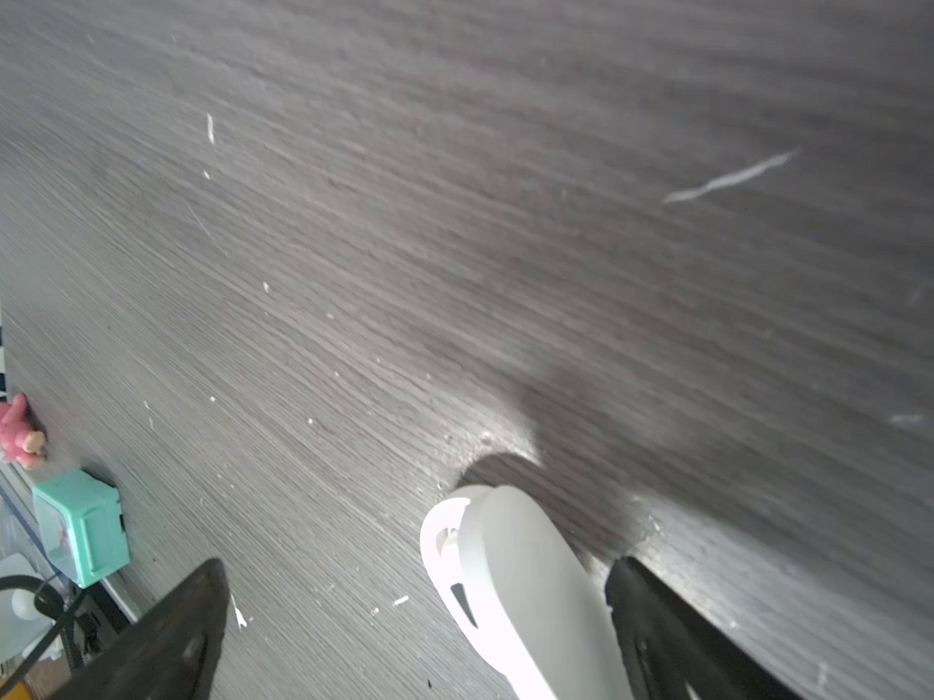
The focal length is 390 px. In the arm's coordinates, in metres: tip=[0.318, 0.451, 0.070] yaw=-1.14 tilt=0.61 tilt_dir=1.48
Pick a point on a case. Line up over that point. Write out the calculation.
Case: at (516, 581)
Where the gripper would land: (490, 486)
Offset right in the picture: about 0.022 m
Offset up in the picture: about 0.005 m (measured in the arm's xy plane; from this camera angle, the point appears below the landing spot)
Picture right, in the arm's axes = (cos(yaw), sin(yaw)) = (cos(-1.14), sin(-1.14)) = (0.418, -0.909)
Picture up, in the arm's axes = (-sin(yaw), cos(yaw)) = (0.909, 0.418)
Move = offset right * picture right + offset up * picture up = 0.022 * (0.418, -0.909) + 0.005 * (0.909, 0.418) = (0.014, -0.018) m
Target = tip + move = (0.318, 0.451) + (0.014, -0.018) = (0.332, 0.433) m
Distance to move = sqrt(0.014^2 + (-0.018)^2) = 0.023 m
Lined up before the move (within 0.02 m)? 0.023 >= 0.02, so no
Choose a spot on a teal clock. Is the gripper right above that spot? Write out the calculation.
Teal clock: at (80, 527)
Where the gripper would land: (490, 486)
Offset right in the picture: about -0.275 m
Offset up in the picture: about -0.087 m
Picture right, in the arm's axes = (cos(yaw), sin(yaw)) = (cos(-1.14), sin(-1.14)) = (0.418, -0.909)
Picture up, in the arm's axes = (-sin(yaw), cos(yaw)) = (0.909, 0.418)
Move = offset right * picture right + offset up * picture up = -0.275 * (0.418, -0.909) + (-0.087) * (0.909, 0.418) = (-0.194, 0.214) m
Target = tip + move = (0.318, 0.451) + (-0.194, 0.214) = (0.124, 0.665) m
Distance to move = sqrt((-0.194)^2 + 0.214^2) = 0.289 m
Lined up (within 0.02 m)? 0.289 >= 0.02, so no
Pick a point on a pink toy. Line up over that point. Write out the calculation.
Pink toy: at (4, 430)
Where the gripper would land: (490, 486)
Offset right in the picture: about -0.404 m
Offset up in the picture: about -0.046 m (measured in the arm's xy plane; from this camera angle, the point appears above the landing spot)
Picture right, in the arm's axes = (cos(yaw), sin(yaw)) = (cos(-1.14), sin(-1.14)) = (0.418, -0.909)
Picture up, in the arm's axes = (-sin(yaw), cos(yaw)) = (0.909, 0.418)
Move = offset right * picture right + offset up * picture up = -0.404 * (0.418, -0.909) + (-0.046) * (0.909, 0.418) = (-0.211, 0.348) m
Target = tip + move = (0.318, 0.451) + (-0.211, 0.348) = (0.107, 0.799) m
Distance to move = sqrt((-0.211)^2 + 0.348^2) = 0.407 m
Lined up before the move (within 0.02 m)? 0.407 >= 0.02, so no
